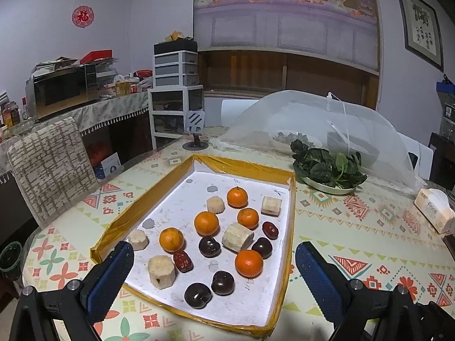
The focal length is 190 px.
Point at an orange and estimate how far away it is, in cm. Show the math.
Position in the image: (248, 263)
Opposite edges: (234, 263), (263, 263)
Span in pixels = 263 - 234 = 29 px
Real span ≈ 3.4 cm
Depth = focal length · real span / span in pixels = 190 · 3.4 / 29 = 22.3 cm
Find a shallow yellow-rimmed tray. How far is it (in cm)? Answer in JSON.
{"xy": [250, 311], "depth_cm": 17.8}
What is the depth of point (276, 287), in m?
0.198
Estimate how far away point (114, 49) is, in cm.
138.2
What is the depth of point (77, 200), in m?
0.346
